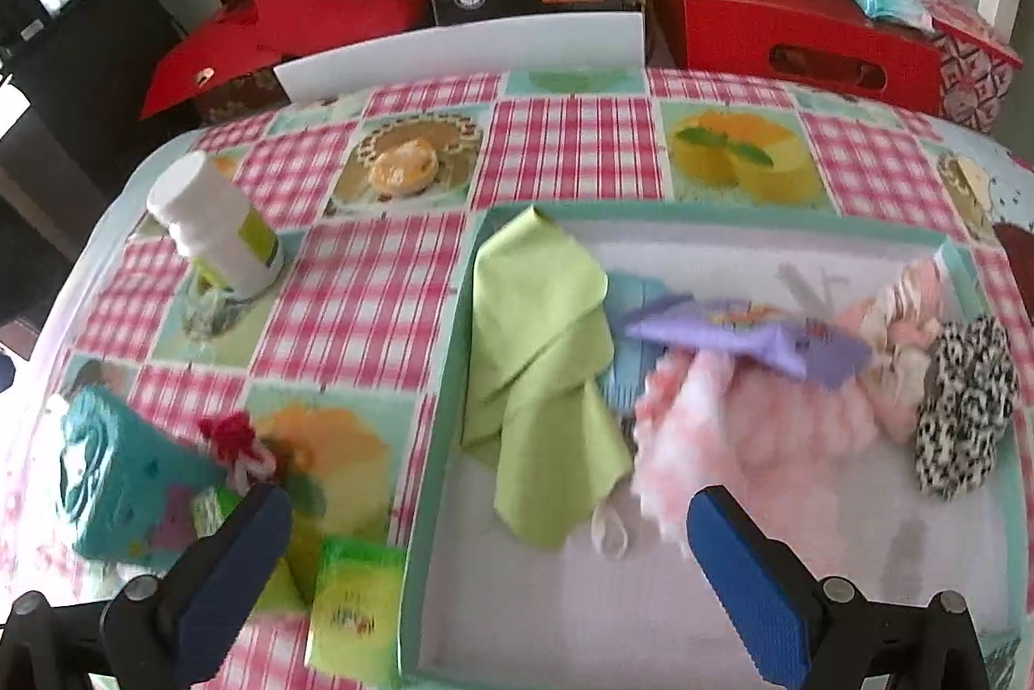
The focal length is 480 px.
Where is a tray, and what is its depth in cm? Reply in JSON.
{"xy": [508, 618], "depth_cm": 17.6}
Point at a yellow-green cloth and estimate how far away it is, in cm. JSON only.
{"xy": [539, 422], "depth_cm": 19.5}
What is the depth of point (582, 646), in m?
0.163
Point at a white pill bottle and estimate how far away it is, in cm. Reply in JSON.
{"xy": [219, 232], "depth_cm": 25.4}
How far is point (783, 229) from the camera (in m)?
0.219
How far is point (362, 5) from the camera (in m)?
0.378
